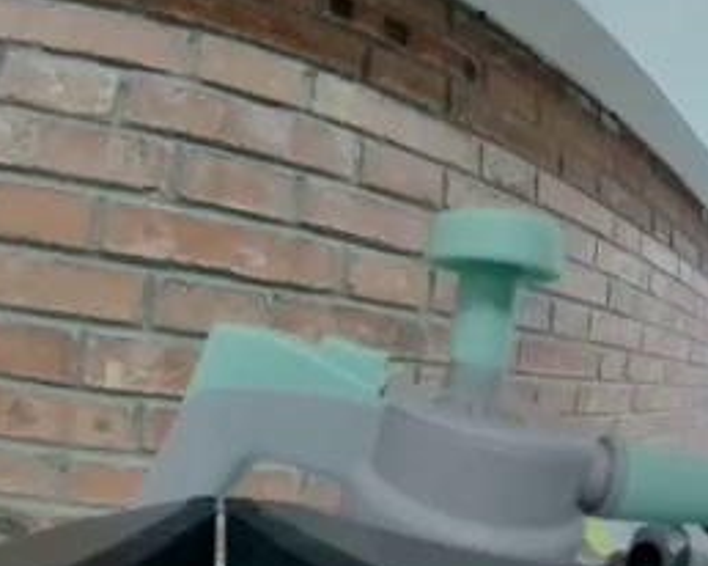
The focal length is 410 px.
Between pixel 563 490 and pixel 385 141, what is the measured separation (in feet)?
1.37

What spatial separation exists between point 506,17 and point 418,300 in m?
0.38

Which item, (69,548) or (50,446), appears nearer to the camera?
(69,548)

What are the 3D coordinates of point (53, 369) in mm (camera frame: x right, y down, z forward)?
(-248, 74, 282)

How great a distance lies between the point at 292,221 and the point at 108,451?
0.918 feet

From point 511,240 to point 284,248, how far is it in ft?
0.99

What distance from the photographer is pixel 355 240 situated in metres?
0.44

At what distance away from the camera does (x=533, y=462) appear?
91 mm

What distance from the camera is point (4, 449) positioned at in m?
0.26

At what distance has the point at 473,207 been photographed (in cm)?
53.2

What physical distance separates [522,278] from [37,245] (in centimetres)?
34.2

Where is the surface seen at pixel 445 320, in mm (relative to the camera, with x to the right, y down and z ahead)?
(110, 44, 511)

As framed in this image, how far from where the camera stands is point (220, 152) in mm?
360

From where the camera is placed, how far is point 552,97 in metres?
0.63

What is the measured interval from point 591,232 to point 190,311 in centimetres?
64.8

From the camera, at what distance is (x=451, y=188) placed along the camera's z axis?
0.51 meters

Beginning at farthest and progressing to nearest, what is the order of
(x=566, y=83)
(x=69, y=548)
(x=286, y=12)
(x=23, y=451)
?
(x=566, y=83)
(x=286, y=12)
(x=23, y=451)
(x=69, y=548)

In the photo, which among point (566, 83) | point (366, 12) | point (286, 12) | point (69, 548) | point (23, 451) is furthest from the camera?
point (566, 83)

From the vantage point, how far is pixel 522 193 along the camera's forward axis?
58.5cm

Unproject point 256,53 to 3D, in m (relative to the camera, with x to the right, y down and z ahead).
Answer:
(-0.086, -0.229, 0.375)

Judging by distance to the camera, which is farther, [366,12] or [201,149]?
[366,12]

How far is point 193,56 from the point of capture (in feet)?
1.12
